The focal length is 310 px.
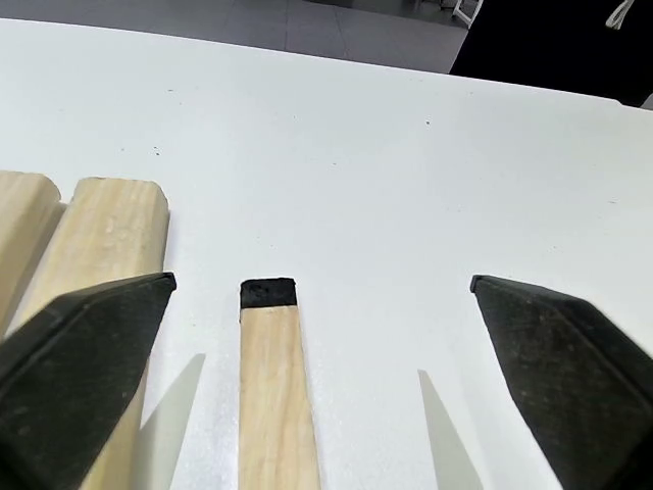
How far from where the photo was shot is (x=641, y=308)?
6.74 inches

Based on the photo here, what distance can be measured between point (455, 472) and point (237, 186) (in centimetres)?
17.1

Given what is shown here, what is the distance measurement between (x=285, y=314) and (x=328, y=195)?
0.309 ft

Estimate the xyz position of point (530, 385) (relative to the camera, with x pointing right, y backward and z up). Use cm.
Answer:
(4.8, -7.3, -2.9)

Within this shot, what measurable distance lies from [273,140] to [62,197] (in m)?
0.129

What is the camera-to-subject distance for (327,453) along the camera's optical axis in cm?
10.4

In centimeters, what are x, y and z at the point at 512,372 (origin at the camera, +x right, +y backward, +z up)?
(4.8, -7.9, -2.8)

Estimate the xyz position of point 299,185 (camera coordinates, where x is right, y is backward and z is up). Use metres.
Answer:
(-0.016, -0.194, 0.049)

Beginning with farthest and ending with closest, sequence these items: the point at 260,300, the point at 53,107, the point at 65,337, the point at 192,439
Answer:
the point at 53,107 > the point at 260,300 > the point at 192,439 > the point at 65,337

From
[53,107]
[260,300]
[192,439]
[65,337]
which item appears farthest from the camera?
[53,107]

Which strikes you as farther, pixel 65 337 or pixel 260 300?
pixel 260 300

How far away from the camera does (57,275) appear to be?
115mm

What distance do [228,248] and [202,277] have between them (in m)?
0.020

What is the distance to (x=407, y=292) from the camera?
0.153 metres

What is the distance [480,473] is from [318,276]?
9.7 cm

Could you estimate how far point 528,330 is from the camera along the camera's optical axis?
0.239 ft

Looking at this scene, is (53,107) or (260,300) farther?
(53,107)

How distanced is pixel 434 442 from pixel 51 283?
150 millimetres

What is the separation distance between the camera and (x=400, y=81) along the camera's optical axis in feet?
1.089

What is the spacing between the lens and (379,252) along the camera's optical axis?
16.8 centimetres

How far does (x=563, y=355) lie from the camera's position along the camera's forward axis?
63 millimetres

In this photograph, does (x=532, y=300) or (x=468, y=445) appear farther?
(x=468, y=445)

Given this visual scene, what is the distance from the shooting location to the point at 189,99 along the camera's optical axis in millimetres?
240
